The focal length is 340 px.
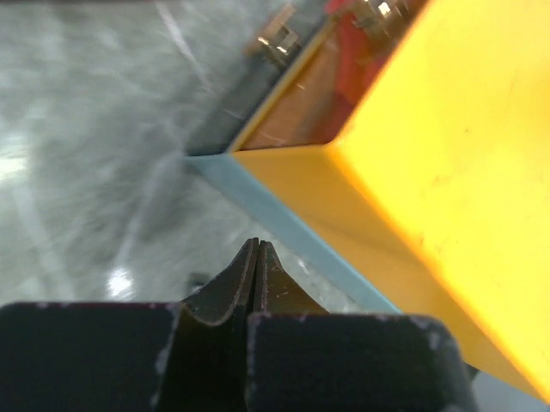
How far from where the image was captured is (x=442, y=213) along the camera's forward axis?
0.120 m

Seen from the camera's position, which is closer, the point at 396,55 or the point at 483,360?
the point at 396,55

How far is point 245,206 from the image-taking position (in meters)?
0.235

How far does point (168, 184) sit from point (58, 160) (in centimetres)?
6.1

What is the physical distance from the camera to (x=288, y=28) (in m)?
0.187

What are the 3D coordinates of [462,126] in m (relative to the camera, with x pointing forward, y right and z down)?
(0.121, 0.069, -0.030)

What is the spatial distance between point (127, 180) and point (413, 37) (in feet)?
0.548

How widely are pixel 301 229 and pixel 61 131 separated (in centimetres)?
14.2

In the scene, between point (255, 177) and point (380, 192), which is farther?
point (255, 177)

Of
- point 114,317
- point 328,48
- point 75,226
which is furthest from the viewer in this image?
point 75,226

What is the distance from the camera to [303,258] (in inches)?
10.72

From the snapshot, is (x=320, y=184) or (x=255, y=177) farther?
(x=255, y=177)

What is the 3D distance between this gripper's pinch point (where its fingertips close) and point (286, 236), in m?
0.092

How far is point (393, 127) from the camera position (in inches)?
4.00

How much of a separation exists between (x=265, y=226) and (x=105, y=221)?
108 millimetres

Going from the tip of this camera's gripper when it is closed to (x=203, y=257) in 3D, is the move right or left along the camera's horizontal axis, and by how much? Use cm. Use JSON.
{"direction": "left", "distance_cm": 4.2}

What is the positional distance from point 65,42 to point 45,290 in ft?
0.444

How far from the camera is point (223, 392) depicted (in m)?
0.064

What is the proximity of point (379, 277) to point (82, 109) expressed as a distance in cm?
18.6

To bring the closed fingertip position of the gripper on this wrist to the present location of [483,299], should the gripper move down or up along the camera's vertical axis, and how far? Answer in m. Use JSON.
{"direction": "down", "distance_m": 0.020}

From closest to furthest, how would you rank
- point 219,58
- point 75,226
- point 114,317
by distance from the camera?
point 114,317 → point 75,226 → point 219,58

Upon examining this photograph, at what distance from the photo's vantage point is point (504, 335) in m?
0.150

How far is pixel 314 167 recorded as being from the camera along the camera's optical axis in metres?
0.106

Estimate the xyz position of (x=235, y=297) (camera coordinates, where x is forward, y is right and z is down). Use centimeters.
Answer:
(8.4, -0.9, 2.2)

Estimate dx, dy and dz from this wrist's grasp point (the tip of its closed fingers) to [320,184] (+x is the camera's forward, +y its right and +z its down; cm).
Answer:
(-3.5, 2.2, -2.6)

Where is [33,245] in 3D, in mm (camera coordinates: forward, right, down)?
(180, -130, 20)

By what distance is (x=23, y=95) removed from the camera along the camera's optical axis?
0.560 ft
